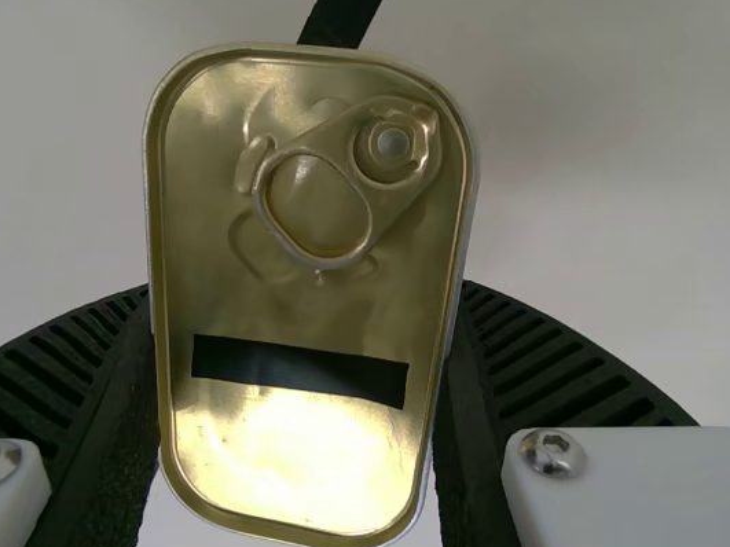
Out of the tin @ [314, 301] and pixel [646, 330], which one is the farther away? Pixel [646, 330]
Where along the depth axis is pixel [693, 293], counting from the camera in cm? Approximately 18.7 centimetres
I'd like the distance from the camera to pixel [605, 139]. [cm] Approximately 17.9 centimetres
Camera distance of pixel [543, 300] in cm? Approximately 19.2 centimetres
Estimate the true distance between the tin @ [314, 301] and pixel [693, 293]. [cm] Approximately 15.3 centimetres
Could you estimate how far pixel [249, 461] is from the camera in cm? Approximately 10.1 centimetres
